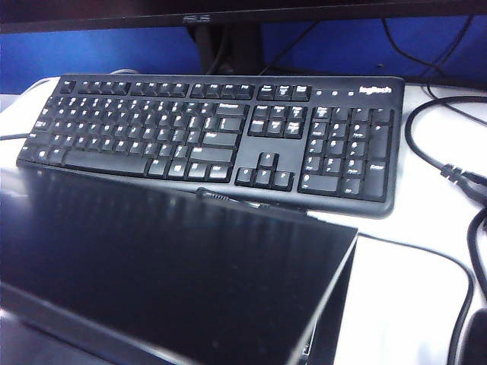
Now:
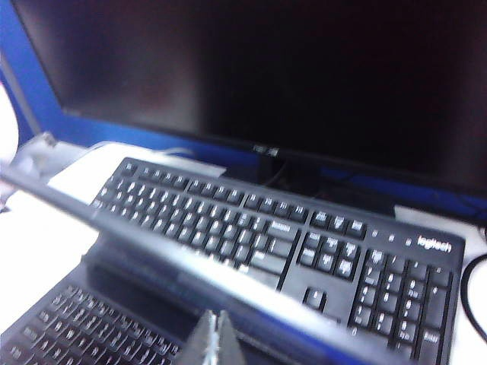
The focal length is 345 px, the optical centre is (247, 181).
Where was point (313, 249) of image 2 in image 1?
[261, 119]
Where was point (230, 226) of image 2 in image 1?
[179, 115]
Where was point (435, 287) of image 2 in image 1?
[378, 125]
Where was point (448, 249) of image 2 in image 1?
[388, 91]
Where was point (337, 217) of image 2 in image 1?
[282, 86]
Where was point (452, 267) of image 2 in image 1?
[393, 105]
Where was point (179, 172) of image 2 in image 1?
[120, 77]
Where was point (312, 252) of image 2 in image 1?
[261, 122]
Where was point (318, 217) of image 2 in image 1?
[264, 90]
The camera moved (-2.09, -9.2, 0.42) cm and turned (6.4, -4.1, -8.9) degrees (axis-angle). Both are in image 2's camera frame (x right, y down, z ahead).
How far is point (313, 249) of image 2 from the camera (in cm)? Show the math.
Same point in image 1: (261, 119)
Lens distortion: small
With the camera's turn undone = (261, 119) rotated by (-6.4, 4.1, 8.9) degrees = (292, 163)
Disparity in y = 163 − 249 = -86 px
Pixels from centre = 163 − 181 = -18 px
Depth = (focal length × move down − pixels from centre × move ahead) / disparity = (345 × (-9.2) − (-18) × 0.42) / (-86) = (-3174 − (-7.56)) / (-86) = -3166.44 / (-86) = 36.8 cm
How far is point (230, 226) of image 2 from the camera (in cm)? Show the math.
Same point in image 1: (179, 115)
Lens distortion: small
With the camera's turn undone = (179, 115) rotated by (-6.4, 4.1, 8.9) degrees = (213, 147)
Disparity in y = 147 − 226 = -79 px
Pixels from centre = 147 − 181 = -34 px
Depth = (focal length × move down − pixels from centre × move ahead) / disparity = (345 × (-9.2) − (-34) × 0.42) / (-79) = (-3174 − (-14.28)) / (-79) = -3159.72 / (-79) = 40.0 cm
